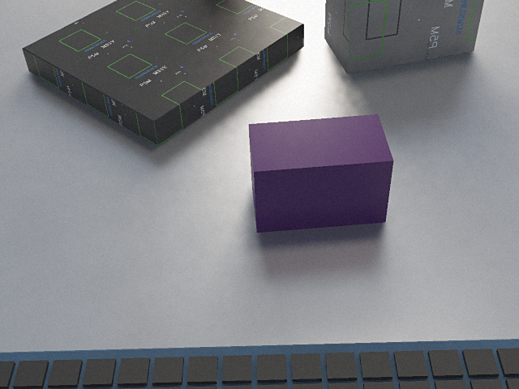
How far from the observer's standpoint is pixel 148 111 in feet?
1.778

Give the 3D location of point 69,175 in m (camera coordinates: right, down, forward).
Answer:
(-0.144, -0.014, 0.529)

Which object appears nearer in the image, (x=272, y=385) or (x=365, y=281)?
(x=272, y=385)

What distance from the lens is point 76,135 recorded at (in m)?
0.564

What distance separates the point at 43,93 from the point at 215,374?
337 millimetres

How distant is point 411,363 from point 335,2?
34.3 cm

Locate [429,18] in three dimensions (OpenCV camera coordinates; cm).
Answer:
(14.5, -15.1, 59.6)

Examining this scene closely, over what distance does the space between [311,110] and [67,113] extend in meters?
0.205

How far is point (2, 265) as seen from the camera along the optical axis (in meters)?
0.465

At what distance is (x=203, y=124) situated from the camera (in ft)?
1.867

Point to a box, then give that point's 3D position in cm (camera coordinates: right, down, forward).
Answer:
[163,58], at (-8.2, -11.6, 59.6)

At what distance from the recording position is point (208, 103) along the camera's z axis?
574mm

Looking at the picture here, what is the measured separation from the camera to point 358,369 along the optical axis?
0.382m

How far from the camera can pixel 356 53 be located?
0.601 m

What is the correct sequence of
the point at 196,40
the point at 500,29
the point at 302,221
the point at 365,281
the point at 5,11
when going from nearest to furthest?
the point at 365,281 → the point at 302,221 → the point at 196,40 → the point at 500,29 → the point at 5,11

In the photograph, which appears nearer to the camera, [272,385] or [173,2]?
[272,385]

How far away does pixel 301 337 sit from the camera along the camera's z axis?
0.416 meters

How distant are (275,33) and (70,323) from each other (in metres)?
0.321
